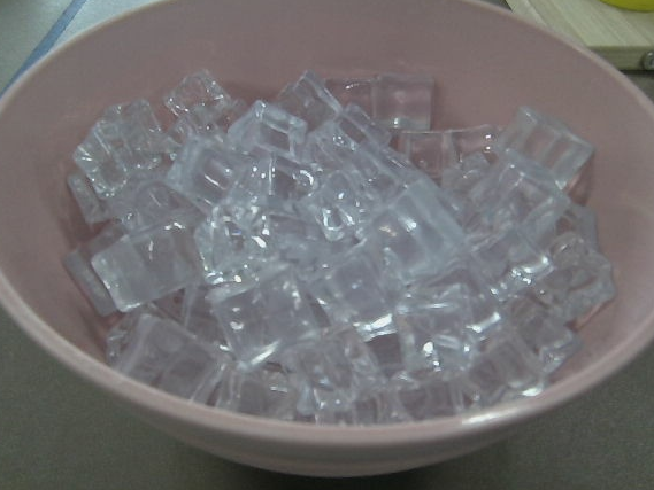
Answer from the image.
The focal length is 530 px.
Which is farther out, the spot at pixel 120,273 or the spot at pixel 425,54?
spot at pixel 425,54
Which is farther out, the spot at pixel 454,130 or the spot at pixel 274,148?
spot at pixel 454,130
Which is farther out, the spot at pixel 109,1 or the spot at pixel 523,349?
spot at pixel 109,1
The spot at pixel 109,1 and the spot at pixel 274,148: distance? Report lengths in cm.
32.5
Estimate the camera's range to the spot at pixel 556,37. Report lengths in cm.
19.4
